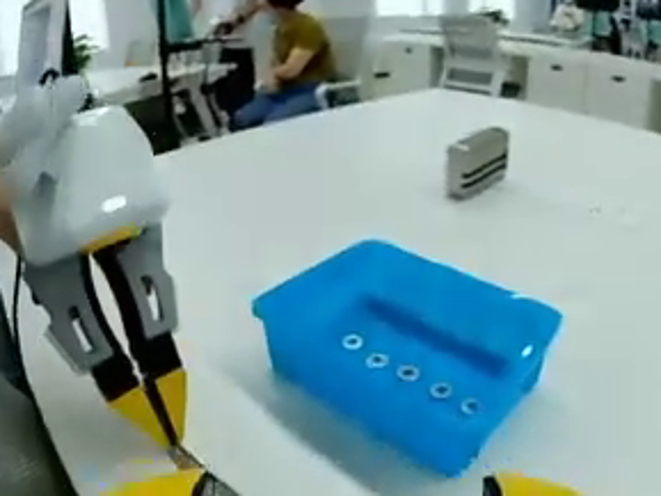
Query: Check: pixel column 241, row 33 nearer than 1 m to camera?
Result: No
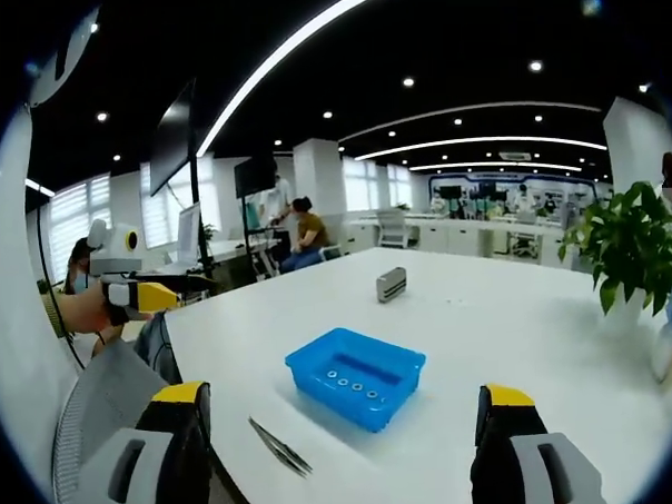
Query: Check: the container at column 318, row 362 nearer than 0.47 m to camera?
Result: Yes
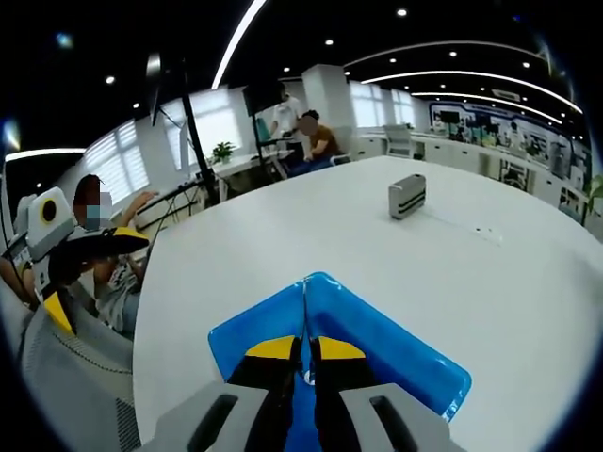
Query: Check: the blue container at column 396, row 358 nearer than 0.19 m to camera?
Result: Yes
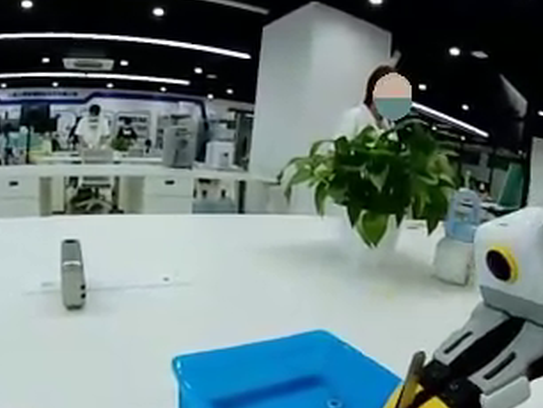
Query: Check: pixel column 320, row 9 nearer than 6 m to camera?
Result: Yes
